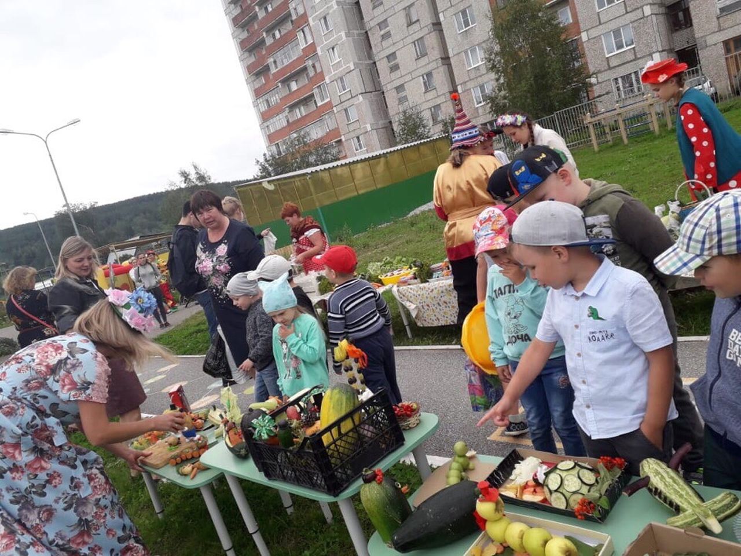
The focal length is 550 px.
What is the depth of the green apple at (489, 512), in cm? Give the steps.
Edge pixels: (474, 513), (505, 513)
True size ≈ 9.8 cm
Apparent size = 505 - 474 = 31 px
Depth = focal length × true size / apparent size = 550 × 9.8 / 31 = 173.9 cm
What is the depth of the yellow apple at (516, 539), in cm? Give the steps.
Edge pixels: (516, 521), (516, 552)
True size ≈ 9.5 cm
Apparent size = 552 - 521 = 31 px
Depth = focal length × true size / apparent size = 550 × 9.5 / 31 = 168.5 cm
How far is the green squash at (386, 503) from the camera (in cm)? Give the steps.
Edge pixels: (369, 470), (391, 546)
True size ≈ 29.3 cm
Apparent size = √((391 - 369)² + (546 - 470)²) = 79 px
Depth = focal length × true size / apparent size = 550 × 29.3 / 79 = 204.0 cm
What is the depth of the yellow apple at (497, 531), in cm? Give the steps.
Edge pixels: (502, 517), (502, 543)
True size ≈ 8.6 cm
Apparent size = 543 - 517 = 26 px
Depth = focal length × true size / apparent size = 550 × 8.6 / 26 = 181.9 cm
